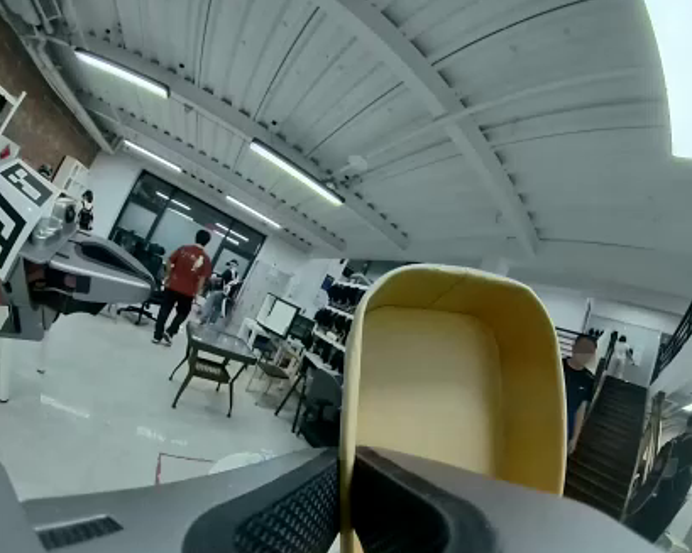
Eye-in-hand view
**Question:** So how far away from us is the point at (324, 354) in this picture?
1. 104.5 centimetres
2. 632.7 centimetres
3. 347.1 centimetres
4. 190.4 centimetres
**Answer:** 3

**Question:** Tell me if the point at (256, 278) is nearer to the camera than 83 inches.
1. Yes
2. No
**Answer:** 2

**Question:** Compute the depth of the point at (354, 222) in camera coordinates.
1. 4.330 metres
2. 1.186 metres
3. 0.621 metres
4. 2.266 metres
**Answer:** 1

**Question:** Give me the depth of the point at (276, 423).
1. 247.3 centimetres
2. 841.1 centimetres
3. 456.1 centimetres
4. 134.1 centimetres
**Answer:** 1

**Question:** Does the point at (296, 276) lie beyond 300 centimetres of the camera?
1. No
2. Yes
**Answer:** 2

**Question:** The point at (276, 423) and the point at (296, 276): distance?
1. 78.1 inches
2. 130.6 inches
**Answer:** 2

